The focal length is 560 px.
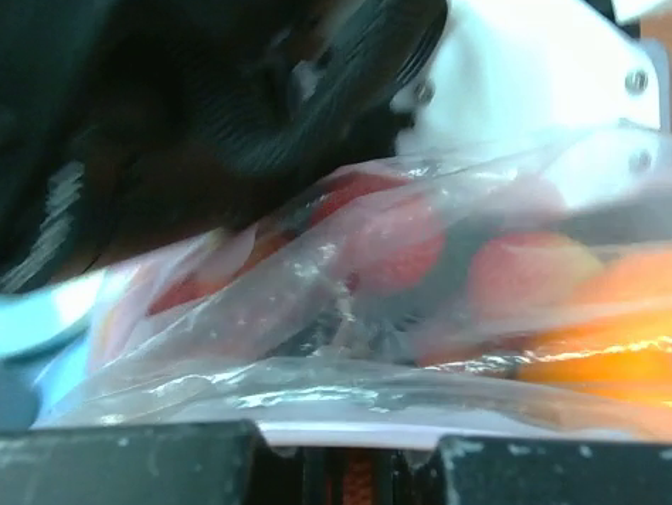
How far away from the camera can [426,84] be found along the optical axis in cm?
15.3

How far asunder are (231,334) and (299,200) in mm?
37

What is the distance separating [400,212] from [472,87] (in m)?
0.044

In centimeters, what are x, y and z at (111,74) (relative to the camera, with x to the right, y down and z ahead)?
(-2.9, -2.3, 7.4)

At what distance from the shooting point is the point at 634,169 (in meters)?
0.136

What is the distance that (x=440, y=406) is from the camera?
0.087 meters

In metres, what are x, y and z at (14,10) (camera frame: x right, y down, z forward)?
(-0.036, -0.027, 0.065)

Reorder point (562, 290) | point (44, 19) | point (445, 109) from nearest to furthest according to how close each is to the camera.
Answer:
1. point (44, 19)
2. point (562, 290)
3. point (445, 109)

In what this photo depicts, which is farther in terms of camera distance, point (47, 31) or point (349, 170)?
point (349, 170)

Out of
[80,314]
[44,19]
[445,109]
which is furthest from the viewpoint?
[80,314]

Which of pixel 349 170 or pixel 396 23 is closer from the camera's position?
pixel 396 23

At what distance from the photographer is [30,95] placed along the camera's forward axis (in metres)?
0.070

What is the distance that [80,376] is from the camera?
0.271 meters

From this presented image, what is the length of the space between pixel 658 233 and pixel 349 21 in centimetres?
10.1

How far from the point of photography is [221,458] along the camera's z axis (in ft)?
0.109

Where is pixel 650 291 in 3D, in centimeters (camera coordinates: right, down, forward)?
(7.6, 0.9, 13.1)

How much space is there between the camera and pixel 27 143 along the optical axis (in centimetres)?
7.4

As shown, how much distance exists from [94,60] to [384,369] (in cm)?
6.9

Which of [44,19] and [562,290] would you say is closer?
[44,19]

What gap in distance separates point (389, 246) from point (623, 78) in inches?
2.97

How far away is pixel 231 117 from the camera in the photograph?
0.091 m

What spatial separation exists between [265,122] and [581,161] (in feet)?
0.275

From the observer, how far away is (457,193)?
135 mm
